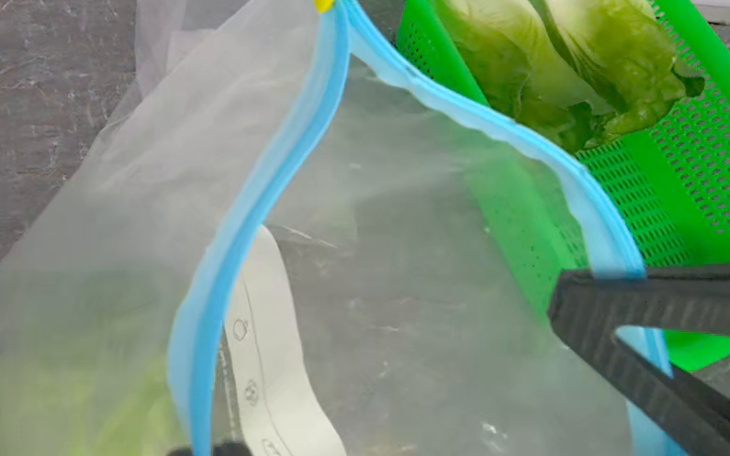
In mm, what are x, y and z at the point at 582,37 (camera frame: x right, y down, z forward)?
(180, -159, 593)

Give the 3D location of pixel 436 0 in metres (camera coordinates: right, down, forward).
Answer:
(0.063, -0.199, 0.591)

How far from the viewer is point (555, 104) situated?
0.54 m

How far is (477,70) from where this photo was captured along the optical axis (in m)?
0.54

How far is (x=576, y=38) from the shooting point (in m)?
0.59

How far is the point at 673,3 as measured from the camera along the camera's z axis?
25.09 inches

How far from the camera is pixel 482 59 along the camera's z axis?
54.6cm

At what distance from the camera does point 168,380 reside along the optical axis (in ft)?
0.34

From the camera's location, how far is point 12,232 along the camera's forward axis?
1.421 feet

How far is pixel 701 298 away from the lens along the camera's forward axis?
17.7 centimetres

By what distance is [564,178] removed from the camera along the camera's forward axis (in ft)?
0.61

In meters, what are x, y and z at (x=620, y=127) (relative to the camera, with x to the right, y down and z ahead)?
(0.200, -0.083, 0.584)

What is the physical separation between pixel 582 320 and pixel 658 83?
45.3 cm
